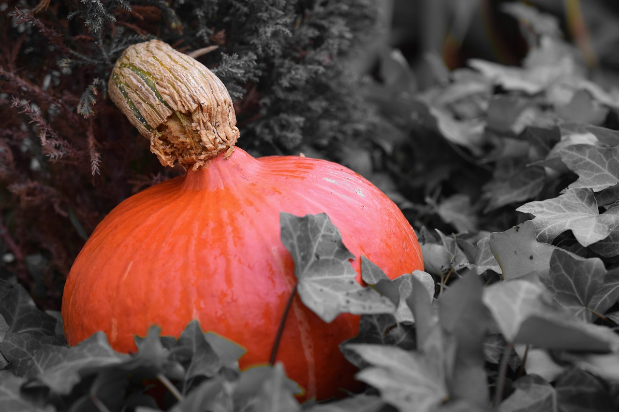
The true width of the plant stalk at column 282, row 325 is 0.3 cm.
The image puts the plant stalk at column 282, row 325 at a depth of 38.2 cm.
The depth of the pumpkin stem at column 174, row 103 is 41.8 cm.
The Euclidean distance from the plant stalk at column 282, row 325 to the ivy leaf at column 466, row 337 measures 9.7 cm.
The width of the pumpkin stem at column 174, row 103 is 5.5 cm.
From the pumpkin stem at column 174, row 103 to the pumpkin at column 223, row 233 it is 8.3 cm.
